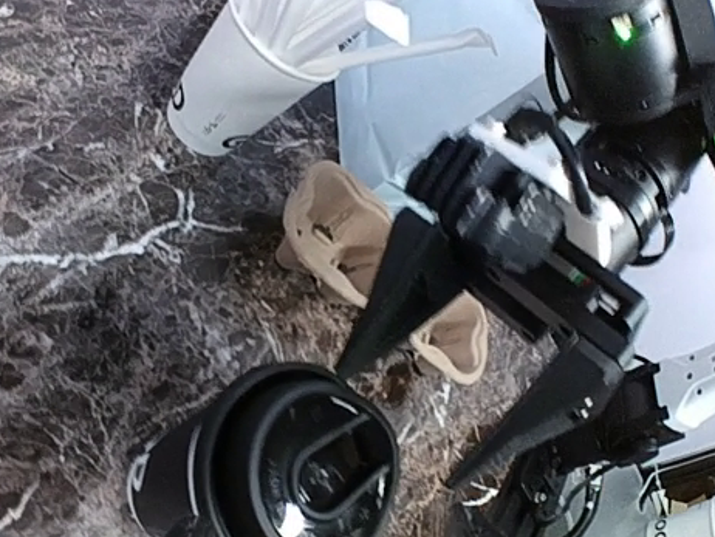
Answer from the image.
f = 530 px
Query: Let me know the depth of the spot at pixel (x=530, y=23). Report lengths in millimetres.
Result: 346 mm.
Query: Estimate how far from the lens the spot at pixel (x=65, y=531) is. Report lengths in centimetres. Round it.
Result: 21 cm.
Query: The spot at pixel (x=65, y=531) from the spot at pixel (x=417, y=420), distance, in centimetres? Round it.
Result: 28 cm.
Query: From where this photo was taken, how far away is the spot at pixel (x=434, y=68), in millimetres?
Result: 401 mm.
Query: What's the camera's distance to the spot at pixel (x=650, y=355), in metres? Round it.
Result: 0.68 m.
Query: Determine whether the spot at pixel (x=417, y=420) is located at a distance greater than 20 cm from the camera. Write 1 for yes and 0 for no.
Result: 1
